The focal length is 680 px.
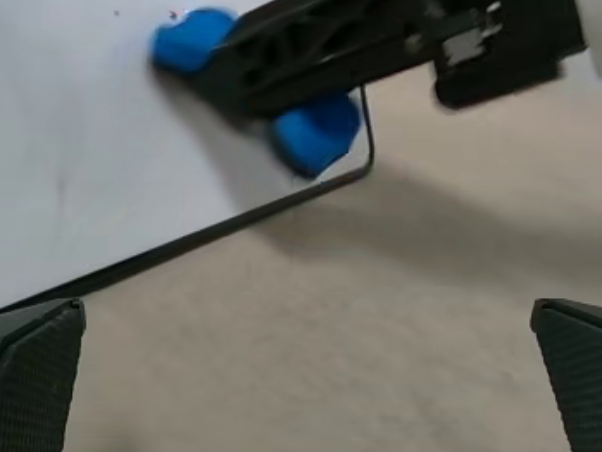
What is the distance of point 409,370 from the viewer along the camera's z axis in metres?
0.17

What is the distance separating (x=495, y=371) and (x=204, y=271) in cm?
8.3

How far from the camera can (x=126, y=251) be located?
0.18 m

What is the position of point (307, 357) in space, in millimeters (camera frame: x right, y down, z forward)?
(2, 33, 167)

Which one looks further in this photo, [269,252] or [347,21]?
[269,252]

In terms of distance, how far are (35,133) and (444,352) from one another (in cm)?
11.7

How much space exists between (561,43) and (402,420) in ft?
0.31

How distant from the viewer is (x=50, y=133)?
168 millimetres

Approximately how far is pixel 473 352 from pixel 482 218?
0.09 metres

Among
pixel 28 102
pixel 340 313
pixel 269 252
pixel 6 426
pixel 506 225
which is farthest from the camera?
pixel 506 225

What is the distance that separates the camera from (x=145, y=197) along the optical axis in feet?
0.62

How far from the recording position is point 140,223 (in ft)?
0.62

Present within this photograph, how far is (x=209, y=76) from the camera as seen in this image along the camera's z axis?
196 mm

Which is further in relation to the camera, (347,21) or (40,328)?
(347,21)

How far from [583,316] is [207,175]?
0.438ft

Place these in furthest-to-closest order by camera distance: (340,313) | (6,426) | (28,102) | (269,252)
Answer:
(269,252) → (340,313) → (28,102) → (6,426)

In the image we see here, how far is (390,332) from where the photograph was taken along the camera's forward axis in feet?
0.60

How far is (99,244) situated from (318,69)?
0.07m

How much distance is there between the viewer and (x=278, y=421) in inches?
5.72

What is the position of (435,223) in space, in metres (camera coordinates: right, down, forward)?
(0.047, -0.001, 0.249)

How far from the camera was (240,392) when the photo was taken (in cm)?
15.2

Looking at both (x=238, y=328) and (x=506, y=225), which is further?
(x=506, y=225)

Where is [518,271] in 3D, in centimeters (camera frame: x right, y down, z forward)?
(6.9, 1.5, 22.4)
